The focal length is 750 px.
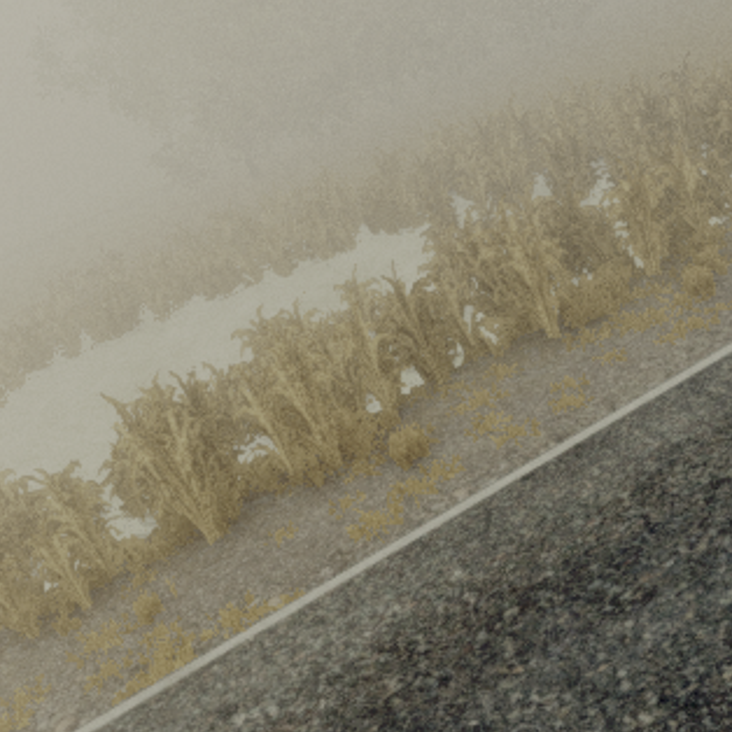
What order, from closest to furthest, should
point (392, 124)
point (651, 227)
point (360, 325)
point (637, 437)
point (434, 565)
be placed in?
point (434, 565) < point (637, 437) < point (360, 325) < point (651, 227) < point (392, 124)

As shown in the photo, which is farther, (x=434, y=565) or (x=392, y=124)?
(x=392, y=124)

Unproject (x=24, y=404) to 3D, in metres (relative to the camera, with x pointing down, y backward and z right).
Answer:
(1.06, -20.19, -9.53)

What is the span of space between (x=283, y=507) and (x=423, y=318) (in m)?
3.28

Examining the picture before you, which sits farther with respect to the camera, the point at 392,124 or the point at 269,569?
the point at 392,124

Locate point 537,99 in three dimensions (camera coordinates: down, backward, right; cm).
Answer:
(-1081, -3062, 683)

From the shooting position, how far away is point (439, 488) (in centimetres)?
862

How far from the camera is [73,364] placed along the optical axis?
2196 centimetres

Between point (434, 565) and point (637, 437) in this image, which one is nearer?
point (434, 565)

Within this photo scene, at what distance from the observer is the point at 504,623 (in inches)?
242

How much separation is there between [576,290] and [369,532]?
504 centimetres

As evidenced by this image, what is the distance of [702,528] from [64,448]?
1396 centimetres

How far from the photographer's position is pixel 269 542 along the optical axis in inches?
348

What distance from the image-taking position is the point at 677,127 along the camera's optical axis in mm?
16504

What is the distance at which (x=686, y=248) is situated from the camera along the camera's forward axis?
1200 centimetres

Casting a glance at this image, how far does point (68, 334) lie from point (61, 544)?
14035 mm

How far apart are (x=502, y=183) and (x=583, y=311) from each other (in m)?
8.66

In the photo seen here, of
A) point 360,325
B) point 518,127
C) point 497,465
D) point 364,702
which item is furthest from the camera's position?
point 518,127

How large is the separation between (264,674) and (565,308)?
7.07 m

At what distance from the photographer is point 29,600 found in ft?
28.1

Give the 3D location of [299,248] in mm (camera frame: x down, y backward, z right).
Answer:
(-3415, -21485, -1977)

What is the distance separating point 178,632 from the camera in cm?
771
